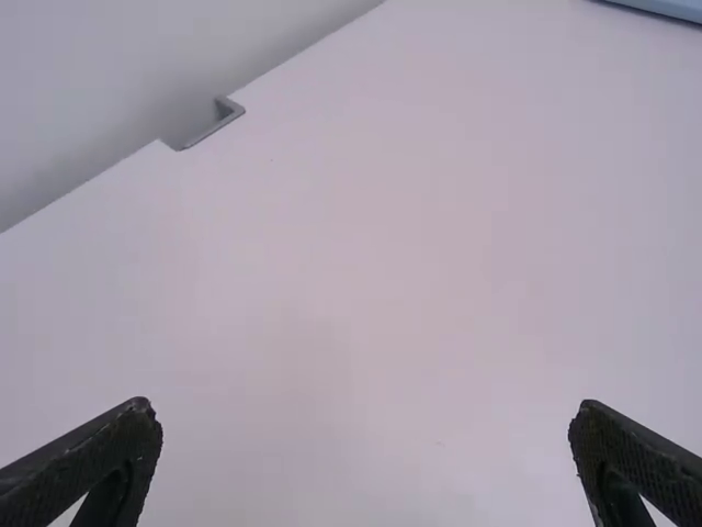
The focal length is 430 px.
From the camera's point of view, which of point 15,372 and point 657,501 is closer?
point 657,501

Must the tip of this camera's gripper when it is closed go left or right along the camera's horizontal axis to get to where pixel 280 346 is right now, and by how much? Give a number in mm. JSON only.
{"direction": "left", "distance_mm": 42}

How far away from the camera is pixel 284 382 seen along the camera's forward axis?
0.212 meters

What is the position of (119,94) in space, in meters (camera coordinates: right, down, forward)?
(-0.179, -0.128, 0.315)

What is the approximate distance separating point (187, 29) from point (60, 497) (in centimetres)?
35.3

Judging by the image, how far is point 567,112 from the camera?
322 millimetres

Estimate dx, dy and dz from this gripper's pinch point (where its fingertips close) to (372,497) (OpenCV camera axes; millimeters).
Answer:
(5, 63, 85)

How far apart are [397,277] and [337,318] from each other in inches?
1.67

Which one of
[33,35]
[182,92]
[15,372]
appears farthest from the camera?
[182,92]

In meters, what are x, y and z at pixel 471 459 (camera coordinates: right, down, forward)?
(0.048, 0.084, 0.187)

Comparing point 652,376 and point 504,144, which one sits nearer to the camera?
point 652,376

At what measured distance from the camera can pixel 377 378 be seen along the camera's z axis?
0.211 meters

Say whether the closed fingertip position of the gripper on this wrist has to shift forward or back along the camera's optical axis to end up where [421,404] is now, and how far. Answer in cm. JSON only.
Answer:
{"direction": "forward", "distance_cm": 10.7}

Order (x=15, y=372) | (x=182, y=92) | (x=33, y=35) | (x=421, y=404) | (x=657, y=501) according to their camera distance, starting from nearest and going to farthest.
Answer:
(x=657, y=501), (x=421, y=404), (x=15, y=372), (x=33, y=35), (x=182, y=92)

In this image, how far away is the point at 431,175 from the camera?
0.954 ft

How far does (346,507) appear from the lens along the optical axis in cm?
17.9

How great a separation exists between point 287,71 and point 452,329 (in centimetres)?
28.0

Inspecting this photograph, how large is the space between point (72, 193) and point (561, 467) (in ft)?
1.125

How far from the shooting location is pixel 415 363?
214mm

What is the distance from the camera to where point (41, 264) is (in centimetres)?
26.4

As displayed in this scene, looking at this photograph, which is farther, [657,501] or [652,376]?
[652,376]

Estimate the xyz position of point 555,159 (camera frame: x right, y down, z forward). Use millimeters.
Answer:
(134, -74, 293)

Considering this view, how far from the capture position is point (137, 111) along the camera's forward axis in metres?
0.330

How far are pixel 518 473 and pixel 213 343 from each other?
0.523 ft

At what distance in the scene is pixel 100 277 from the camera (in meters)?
0.256

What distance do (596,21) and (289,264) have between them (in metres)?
0.377

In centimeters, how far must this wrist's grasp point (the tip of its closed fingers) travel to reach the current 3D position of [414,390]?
11.6
